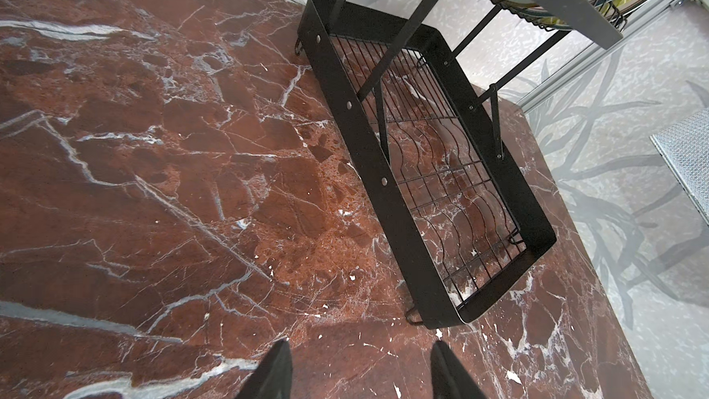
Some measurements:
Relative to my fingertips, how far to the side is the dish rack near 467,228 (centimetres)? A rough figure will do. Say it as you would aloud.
Right sixteen centimetres.
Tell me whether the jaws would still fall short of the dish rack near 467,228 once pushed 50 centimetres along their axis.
No.
